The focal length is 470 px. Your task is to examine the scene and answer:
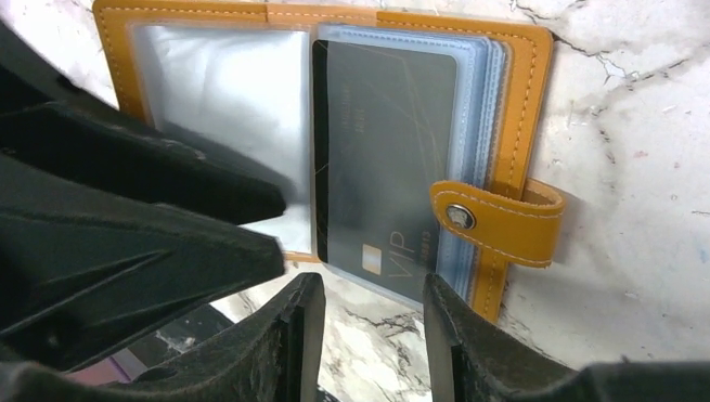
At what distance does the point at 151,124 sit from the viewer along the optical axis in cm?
17.9

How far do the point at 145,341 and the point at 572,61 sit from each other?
0.40m

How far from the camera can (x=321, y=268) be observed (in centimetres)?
21.9

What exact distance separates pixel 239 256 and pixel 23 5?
323 mm

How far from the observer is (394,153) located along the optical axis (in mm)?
153

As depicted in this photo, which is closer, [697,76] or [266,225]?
[697,76]

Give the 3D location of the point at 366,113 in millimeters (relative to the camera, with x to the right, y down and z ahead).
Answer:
(4, -28, 154)

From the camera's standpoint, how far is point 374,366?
0.21m

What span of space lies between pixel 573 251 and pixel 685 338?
0.04 metres

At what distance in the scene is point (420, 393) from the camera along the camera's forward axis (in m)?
0.20

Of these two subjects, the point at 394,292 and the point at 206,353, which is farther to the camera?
the point at 394,292

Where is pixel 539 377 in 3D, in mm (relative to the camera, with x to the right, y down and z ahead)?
(27, 26, 66)

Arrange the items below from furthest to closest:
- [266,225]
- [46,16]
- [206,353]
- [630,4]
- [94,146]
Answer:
[46,16] → [266,225] → [94,146] → [630,4] → [206,353]

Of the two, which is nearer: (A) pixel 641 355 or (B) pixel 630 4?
(B) pixel 630 4

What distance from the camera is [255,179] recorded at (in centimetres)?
18.1

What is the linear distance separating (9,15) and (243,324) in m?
0.40

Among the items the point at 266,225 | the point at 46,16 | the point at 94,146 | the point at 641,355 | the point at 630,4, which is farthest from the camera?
the point at 46,16

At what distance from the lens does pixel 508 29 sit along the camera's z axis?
0.13 meters

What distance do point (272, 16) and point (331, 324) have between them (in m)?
0.14

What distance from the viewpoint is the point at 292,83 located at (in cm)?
16.5

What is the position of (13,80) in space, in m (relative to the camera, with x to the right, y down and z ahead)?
(-0.099, -0.035, 0.145)

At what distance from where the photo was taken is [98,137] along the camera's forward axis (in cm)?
15.8

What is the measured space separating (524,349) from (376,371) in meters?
0.14
